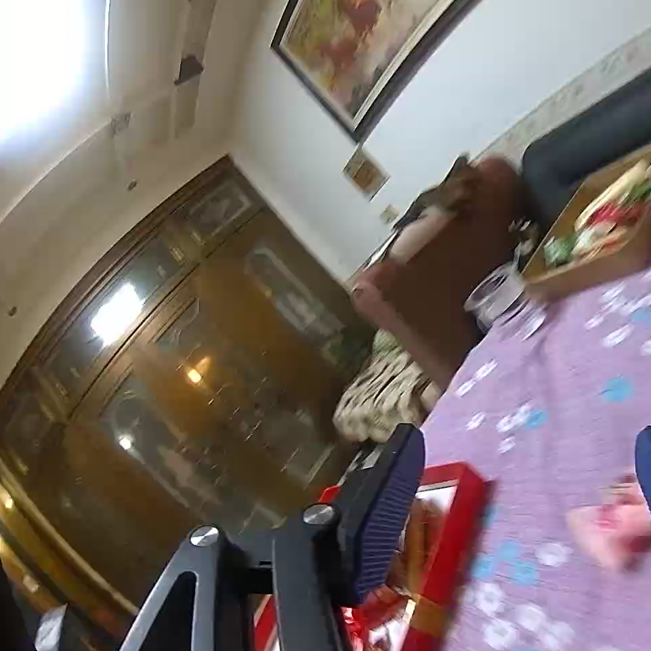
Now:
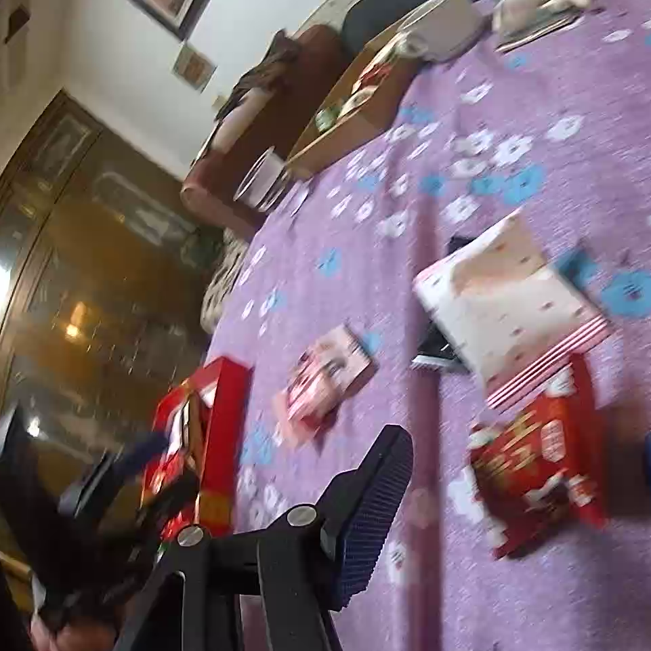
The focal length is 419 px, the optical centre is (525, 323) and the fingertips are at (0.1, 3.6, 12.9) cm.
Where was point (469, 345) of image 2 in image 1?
out of view
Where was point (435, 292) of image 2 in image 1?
out of view
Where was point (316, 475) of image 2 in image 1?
[628, 600]
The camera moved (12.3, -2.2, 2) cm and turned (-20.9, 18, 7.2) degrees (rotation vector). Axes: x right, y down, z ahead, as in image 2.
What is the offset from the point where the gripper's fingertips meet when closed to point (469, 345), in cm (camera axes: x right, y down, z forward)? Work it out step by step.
In image 1: out of view, so can't triangulate
Depth by eye: about 15.3 cm
Right of the camera = (x - centre x) * depth / focal length = (469 - 525) * 15.3 / 419 = -2.0 cm
Down from the camera = (y - centre y) * depth / focal length = (345 - 323) * 15.3 / 419 = 0.8 cm
From the fingertips = (right, down, depth) - fingertips = (-2.0, 0.8, 15.3) - (0.1, 3.6, 12.9) = (-2.1, -2.8, 2.4) cm
Between the fingers? no
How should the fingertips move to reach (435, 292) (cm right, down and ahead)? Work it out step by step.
In image 1: out of view, so can't triangulate
Depth by eye: about 15.4 cm
Right of the camera = (x - centre x) * depth / focal length = (435 - 525) * 15.4 / 419 = -3.3 cm
Down from the camera = (y - centre y) * depth / focal length = (292 - 323) * 15.4 / 419 = -1.1 cm
From the fingertips = (right, down, depth) - fingertips = (-3.3, -1.1, 15.4) - (0.1, 3.6, 12.9) = (-3.4, -4.7, 2.5) cm
Between the fingers? no
